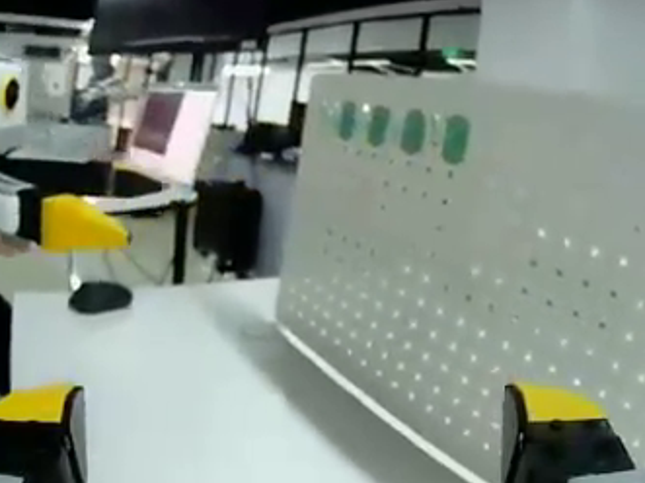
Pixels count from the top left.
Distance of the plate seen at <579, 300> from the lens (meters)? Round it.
0.3 m
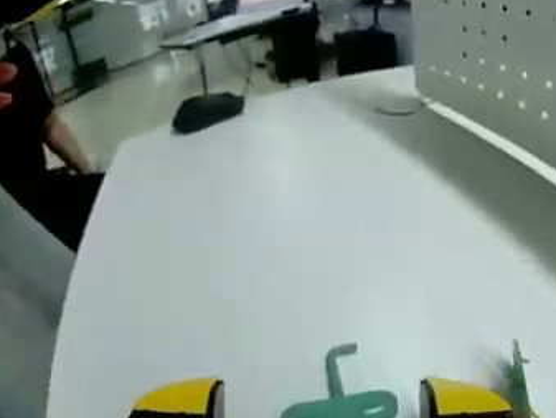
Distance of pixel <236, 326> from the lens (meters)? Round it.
0.2 m
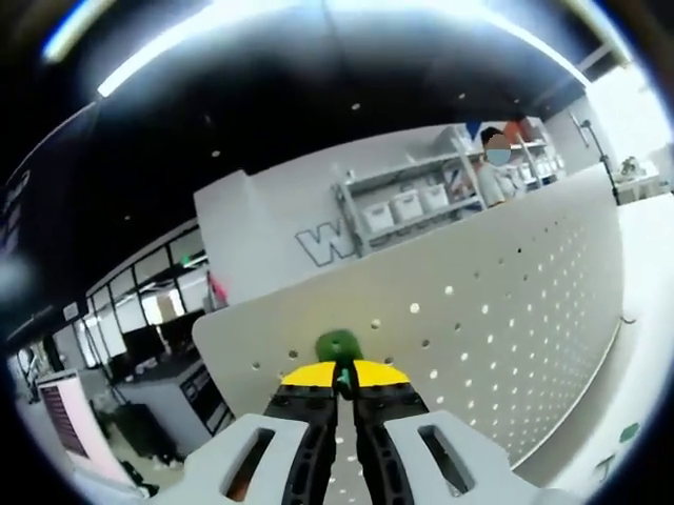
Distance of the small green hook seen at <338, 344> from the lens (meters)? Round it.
0.1 m
